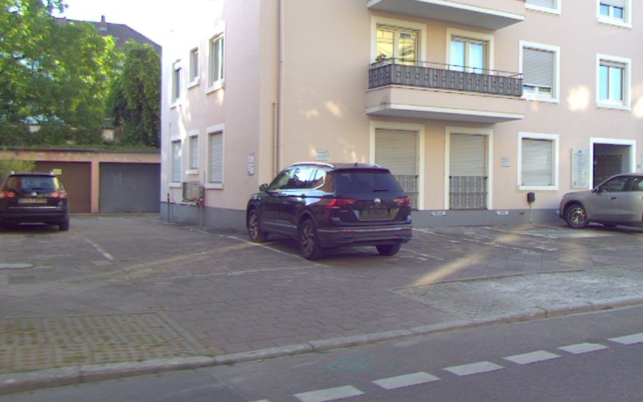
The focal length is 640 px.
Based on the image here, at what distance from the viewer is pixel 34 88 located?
123 ft

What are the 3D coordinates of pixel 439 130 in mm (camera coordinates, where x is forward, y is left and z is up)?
(17758, -3311, 1889)

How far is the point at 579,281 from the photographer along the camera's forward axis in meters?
9.15

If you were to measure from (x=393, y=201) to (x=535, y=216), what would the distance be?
10.0 metres

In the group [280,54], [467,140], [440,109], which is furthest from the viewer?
[467,140]

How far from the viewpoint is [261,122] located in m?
15.4

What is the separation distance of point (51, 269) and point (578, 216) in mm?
14260

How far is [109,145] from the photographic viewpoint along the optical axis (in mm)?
26866

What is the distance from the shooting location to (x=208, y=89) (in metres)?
18.6

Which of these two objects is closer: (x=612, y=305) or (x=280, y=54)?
(x=612, y=305)

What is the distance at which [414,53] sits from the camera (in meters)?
17.3

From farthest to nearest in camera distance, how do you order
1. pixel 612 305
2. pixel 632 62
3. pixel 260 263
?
pixel 632 62 > pixel 260 263 > pixel 612 305

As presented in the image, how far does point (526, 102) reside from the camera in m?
19.2

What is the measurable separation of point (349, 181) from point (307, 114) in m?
5.30

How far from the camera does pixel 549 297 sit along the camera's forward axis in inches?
313

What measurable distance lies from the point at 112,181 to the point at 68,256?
17.1 m

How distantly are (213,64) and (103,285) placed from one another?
11.7 m

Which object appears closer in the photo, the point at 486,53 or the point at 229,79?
the point at 229,79

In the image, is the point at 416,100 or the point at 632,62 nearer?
the point at 416,100

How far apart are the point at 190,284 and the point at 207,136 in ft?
35.6

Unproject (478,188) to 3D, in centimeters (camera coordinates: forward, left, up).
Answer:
(1853, -463, 34)

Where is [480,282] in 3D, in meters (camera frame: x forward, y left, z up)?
(9.03, -2.27, -1.11)

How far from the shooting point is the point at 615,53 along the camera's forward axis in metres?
20.8
